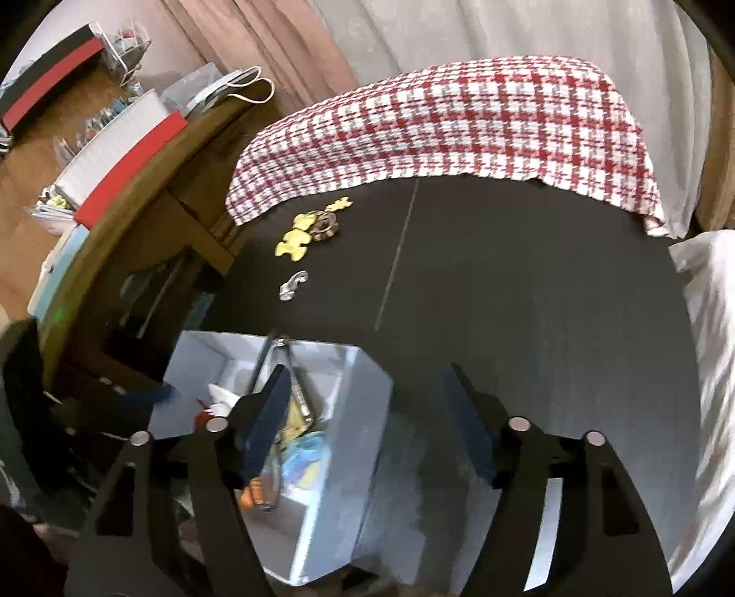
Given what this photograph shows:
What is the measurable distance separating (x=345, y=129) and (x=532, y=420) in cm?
37.5

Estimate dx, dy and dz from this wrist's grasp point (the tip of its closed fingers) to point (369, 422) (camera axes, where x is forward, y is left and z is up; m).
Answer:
(0.044, 0.000, -0.045)

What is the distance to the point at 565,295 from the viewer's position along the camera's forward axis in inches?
7.45

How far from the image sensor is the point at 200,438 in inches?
2.50

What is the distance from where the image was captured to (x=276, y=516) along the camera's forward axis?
179 mm

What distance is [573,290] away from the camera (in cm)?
18.8

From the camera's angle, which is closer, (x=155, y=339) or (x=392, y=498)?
(x=392, y=498)

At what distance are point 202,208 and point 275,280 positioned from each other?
298 mm

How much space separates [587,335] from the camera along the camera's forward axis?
0.165 m

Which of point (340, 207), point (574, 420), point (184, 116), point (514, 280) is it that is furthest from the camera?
point (184, 116)

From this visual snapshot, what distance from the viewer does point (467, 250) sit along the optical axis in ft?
0.841

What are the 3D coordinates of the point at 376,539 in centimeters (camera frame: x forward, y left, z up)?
(14.8, -0.7, -17.3)

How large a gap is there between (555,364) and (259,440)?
0.192 m

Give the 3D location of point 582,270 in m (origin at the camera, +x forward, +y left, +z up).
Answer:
(0.192, -0.186, 0.023)

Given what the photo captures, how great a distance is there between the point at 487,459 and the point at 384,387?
134 mm

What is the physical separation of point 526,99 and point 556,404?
29.8 cm

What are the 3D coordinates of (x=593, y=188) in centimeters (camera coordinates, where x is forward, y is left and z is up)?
(22.0, -24.8, 12.1)

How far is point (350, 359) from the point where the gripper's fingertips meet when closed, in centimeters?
3.3

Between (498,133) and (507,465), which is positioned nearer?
(507,465)

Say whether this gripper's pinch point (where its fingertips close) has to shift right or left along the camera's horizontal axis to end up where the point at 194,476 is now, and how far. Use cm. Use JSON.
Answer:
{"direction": "left", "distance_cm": 4.3}

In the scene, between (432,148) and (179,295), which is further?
(179,295)

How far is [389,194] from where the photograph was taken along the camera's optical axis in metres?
0.357

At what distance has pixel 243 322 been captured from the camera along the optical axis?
33.8cm

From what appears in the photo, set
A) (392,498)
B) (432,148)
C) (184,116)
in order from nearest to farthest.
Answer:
(392,498)
(432,148)
(184,116)

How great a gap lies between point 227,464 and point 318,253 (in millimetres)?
303

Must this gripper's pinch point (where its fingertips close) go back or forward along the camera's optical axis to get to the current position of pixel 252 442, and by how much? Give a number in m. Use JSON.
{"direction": "back", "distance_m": 0.059}

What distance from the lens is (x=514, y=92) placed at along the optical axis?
8.47 inches
